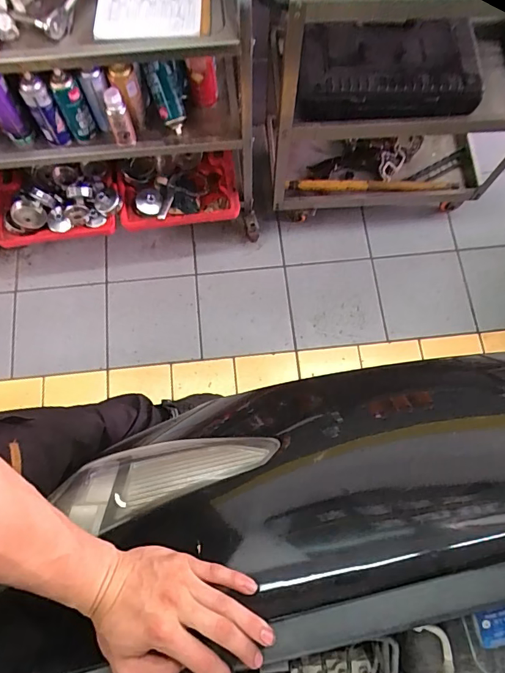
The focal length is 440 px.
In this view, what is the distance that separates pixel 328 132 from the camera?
1214 millimetres

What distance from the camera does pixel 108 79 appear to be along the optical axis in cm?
105.0

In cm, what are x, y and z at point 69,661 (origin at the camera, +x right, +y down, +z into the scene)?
(-18.9, 33.6, 45.6)

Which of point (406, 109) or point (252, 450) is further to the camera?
point (406, 109)

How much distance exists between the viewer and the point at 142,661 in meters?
0.409

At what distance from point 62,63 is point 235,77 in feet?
1.649

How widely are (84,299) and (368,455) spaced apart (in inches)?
46.40

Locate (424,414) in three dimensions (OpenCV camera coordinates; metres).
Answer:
(0.260, 0.118, 0.667)

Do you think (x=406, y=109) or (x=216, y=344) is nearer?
(x=406, y=109)

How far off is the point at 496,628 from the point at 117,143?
1217 mm

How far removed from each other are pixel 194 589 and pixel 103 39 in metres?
1.008

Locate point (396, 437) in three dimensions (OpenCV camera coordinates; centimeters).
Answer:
(22.5, 15.8, 68.8)

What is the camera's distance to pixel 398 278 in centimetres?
156.3

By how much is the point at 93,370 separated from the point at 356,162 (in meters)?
1.150

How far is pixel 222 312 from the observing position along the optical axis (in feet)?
5.009

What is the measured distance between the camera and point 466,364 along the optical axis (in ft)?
2.110

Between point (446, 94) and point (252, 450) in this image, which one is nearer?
point (252, 450)

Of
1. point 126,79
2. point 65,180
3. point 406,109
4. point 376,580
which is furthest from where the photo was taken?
point 65,180

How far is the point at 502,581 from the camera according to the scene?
41.5 cm

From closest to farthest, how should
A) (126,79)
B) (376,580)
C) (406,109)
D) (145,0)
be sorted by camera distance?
1. (376,580)
2. (145,0)
3. (126,79)
4. (406,109)

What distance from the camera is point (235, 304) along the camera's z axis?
5.045 ft

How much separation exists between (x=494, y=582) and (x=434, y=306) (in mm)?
1211

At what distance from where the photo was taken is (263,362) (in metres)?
1.471
